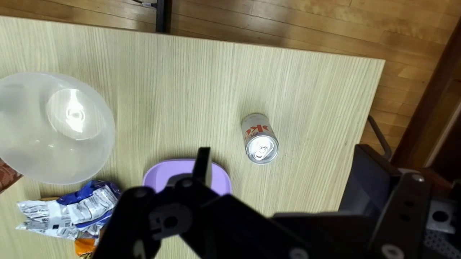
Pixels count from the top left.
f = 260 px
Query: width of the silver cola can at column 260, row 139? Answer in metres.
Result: roughly 0.052 metres
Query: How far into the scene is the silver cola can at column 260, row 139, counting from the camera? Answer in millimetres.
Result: About 422 millimetres.
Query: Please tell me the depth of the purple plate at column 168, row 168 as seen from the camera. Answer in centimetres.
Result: The camera is 55.8 centimetres from the purple plate at column 168, row 168.
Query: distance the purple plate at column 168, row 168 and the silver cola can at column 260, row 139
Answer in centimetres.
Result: That's roughly 23.5 centimetres.
